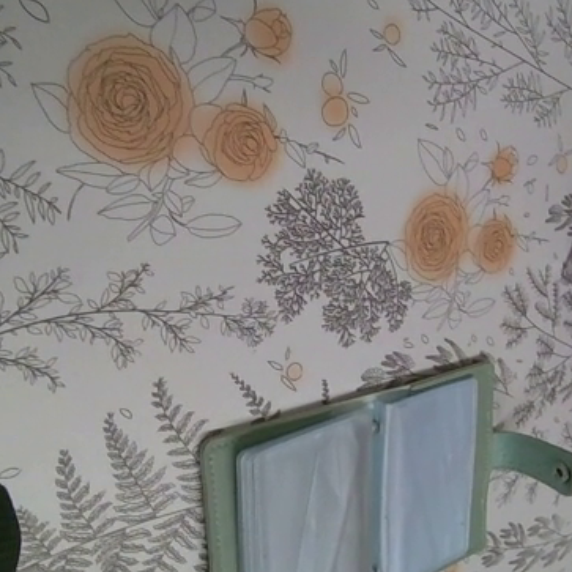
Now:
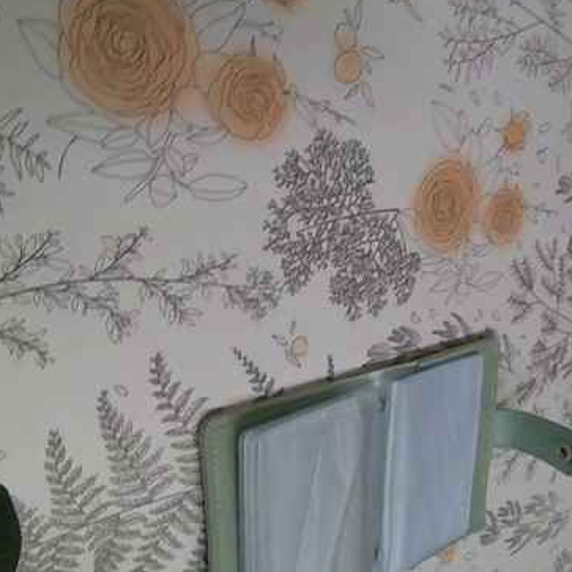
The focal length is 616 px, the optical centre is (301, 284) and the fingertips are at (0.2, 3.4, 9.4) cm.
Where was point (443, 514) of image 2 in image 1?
[442, 534]
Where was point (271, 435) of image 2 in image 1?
[267, 455]
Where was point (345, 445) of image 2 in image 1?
[340, 465]
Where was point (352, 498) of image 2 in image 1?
[348, 516]
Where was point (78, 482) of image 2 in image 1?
[86, 498]
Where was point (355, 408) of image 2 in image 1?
[349, 430]
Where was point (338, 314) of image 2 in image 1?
[331, 340]
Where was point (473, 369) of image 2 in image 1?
[467, 392]
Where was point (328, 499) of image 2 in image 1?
[324, 517]
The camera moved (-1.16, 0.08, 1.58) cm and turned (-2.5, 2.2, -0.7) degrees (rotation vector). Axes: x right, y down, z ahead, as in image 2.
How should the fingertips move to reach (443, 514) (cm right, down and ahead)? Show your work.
In image 1: (442, 534)
Lens distortion: small
Corrected for the turn = (442, 534) rotated by (2.5, -2.2, 0.7) degrees = (412, 503)
Disparity in x = 412 − 443 = -31 px
Pixels from centre = 412 − 301 = 111 px
Depth = (focal length × move right − pixels from centre × move ahead) / disparity = (616 × (-1.16) − 111 × 1.58) / (-31) = (-714.56 − 175.38) / (-31) = -889.94 / (-31) = 28.7 cm
Right of the camera = (x − centre x) × depth / focal length = (443 − 301) × 28.7 / 616 = 6.6 cm
Down from the camera = (y − centre y) × depth / focal length = (514 − 284) × 28.7 / 616 = 10.7 cm
From the fingertips = (right, down, depth) − fingertips = (6.6, 10.7, 28.7) − (0.2, 3.4, 9.4) = (6.4, 7.3, 19.3) cm
Would the fingertips close on that exact spot? no
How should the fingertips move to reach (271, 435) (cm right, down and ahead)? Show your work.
In image 1: (267, 455)
Lens distortion: small
Corrected for the turn = (267, 455) rotated by (2.5, -2.2, 0.7) degrees = (242, 426)
Disparity in x = 242 − 271 = -29 px
Pixels from centre = 242 − 301 = -59 px
Depth = (focal length × move right − pixels from centre × move ahead) / disparity = (616 × (-1.16) − (-59) × 1.58) / (-29) = (-714.56 − (-93.22)) / (-29) = -621.34 / (-29) = 21.4 cm
Right of the camera = (x − centre x) × depth / focal length = (271 − 301) × 21.4 / 616 = -1.0 cm
Down from the camera = (y − centre y) × depth / focal length = (435 − 284) × 21.4 / 616 = 5.2 cm
From the fingertips = (right, down, depth) − fingertips = (-1.0, 5.2, 21.4) − (0.2, 3.4, 9.4) = (-1.2, 1.8, 12.0) cm
Would the fingertips close on that exact spot? no
